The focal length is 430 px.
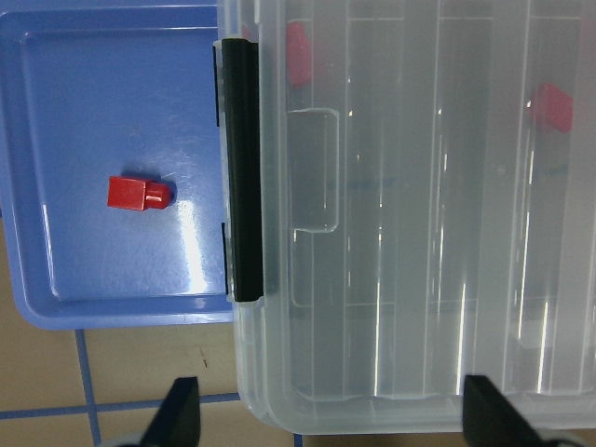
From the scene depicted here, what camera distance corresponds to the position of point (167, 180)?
1.520ft

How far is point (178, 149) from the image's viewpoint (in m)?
0.459

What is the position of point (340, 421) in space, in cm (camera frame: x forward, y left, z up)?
(32.4, -2.9, -14.9)

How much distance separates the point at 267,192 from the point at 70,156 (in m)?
0.275

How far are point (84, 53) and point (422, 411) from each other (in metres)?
0.463

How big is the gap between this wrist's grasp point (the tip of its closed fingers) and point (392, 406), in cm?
20.4

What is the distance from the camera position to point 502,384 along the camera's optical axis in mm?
357

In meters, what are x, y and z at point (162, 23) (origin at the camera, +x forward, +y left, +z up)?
(0.433, 0.140, 0.201)

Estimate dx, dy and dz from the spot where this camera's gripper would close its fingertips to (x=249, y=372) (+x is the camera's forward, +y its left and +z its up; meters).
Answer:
(0.159, 0.051, -0.052)

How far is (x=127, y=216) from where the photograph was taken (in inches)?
18.40

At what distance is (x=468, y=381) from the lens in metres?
0.141

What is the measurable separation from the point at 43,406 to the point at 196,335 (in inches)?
7.80

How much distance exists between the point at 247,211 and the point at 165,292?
0.232 meters

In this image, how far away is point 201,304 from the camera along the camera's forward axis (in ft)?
1.558

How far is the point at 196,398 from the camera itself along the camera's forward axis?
0.141m

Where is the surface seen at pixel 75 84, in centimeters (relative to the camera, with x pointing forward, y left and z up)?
(44.6, 23.4, 14.4)

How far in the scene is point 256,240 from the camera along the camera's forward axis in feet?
0.989

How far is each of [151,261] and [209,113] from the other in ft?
0.570

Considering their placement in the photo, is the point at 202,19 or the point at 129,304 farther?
the point at 129,304

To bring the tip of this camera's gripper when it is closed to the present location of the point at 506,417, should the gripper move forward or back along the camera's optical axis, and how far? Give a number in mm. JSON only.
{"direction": "back", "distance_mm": 44}

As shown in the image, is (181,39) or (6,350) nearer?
(181,39)

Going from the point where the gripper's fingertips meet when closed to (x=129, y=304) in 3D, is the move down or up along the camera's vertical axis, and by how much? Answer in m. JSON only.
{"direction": "down", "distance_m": 0.032}

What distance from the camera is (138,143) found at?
457mm

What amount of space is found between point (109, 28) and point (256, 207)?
0.283 m
